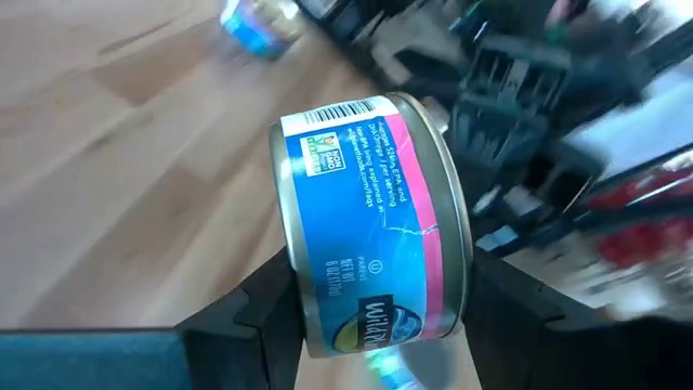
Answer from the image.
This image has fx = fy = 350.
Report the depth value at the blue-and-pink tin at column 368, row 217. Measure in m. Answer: Close to 0.083 m.
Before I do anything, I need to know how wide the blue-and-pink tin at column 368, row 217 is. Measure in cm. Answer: That'd be about 4.5 cm.
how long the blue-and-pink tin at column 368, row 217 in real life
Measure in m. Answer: It's 0.069 m long.
